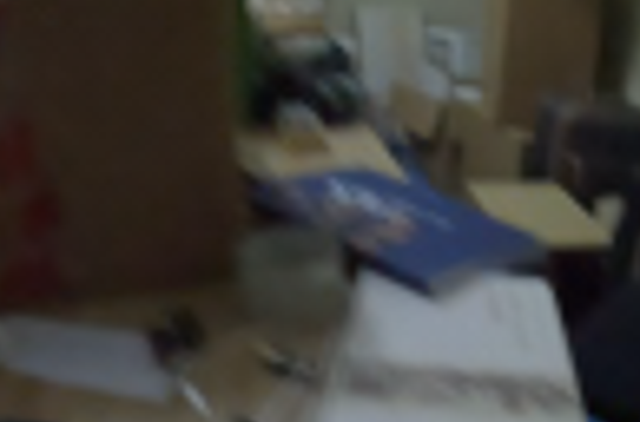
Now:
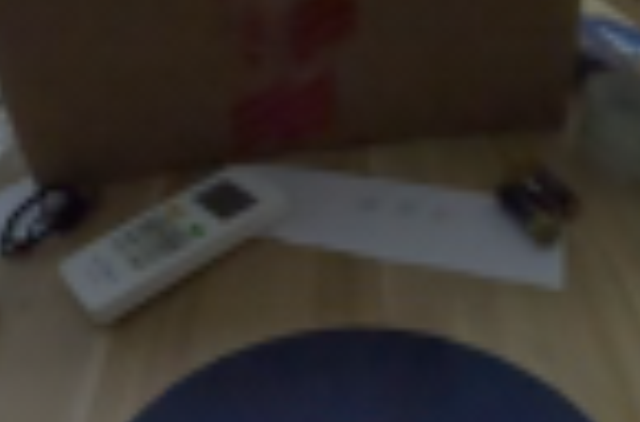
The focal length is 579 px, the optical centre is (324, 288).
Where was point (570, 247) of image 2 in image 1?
[186, 371]
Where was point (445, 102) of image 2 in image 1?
[137, 266]
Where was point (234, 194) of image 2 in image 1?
out of view
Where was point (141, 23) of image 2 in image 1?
out of view
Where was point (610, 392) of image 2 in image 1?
out of view
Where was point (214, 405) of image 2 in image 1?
out of view
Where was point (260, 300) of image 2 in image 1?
out of view
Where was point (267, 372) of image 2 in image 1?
out of view
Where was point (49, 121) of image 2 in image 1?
out of view
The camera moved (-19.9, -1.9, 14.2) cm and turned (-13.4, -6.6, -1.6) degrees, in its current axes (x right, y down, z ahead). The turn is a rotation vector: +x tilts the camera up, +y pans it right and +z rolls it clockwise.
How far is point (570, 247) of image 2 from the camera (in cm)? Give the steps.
Same point in image 1: (186, 371)
Lens distortion: too large to triangulate
Depth: about 31.3 cm
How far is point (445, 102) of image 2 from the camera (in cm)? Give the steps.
Same point in image 1: (137, 266)
Lens distortion: too large to triangulate
Depth: about 38.6 cm
